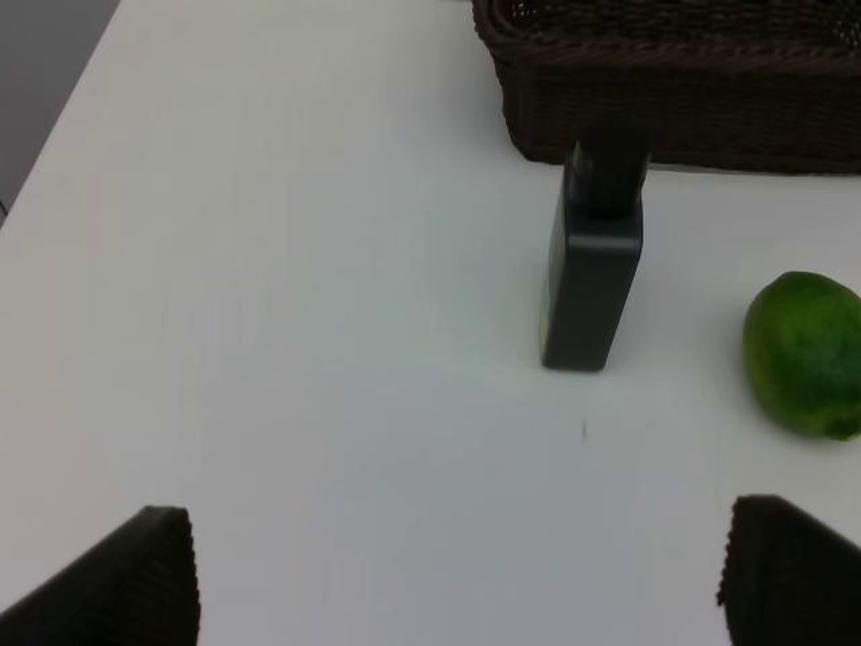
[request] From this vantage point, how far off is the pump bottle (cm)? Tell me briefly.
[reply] Close to 35.8 centimeters.
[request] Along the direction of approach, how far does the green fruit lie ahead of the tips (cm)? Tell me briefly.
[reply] 24.4 centimeters in the pointing direction.
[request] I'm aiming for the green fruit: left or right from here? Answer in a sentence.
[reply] I'd say right.
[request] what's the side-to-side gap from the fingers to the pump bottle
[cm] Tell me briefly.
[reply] 6.6 centimeters right, more or less.
